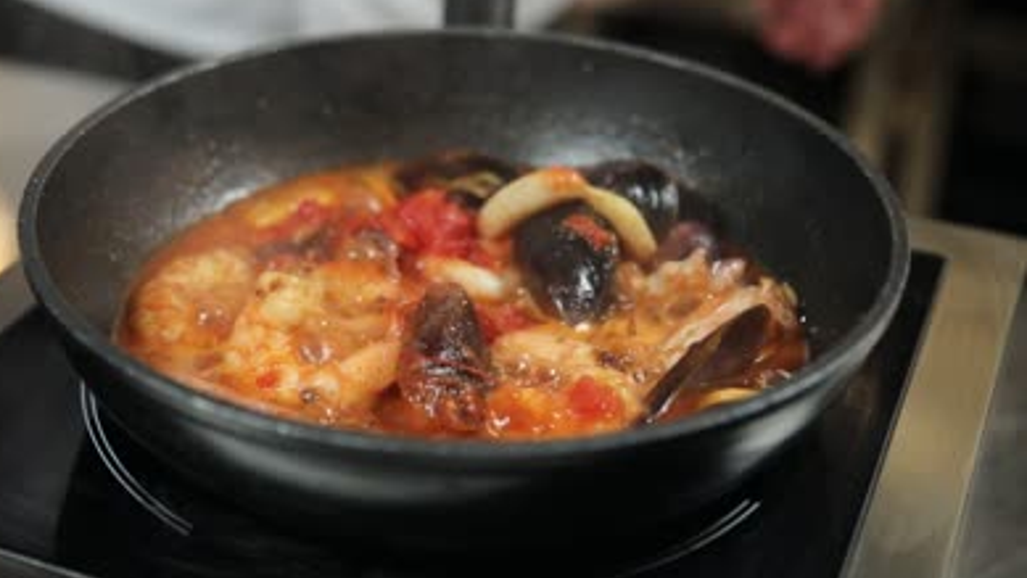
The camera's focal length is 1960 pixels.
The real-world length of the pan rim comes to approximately 24.0 cm.
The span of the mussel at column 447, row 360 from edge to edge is 2.9 cm.
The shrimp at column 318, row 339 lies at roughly 65.3 cm from the camera.
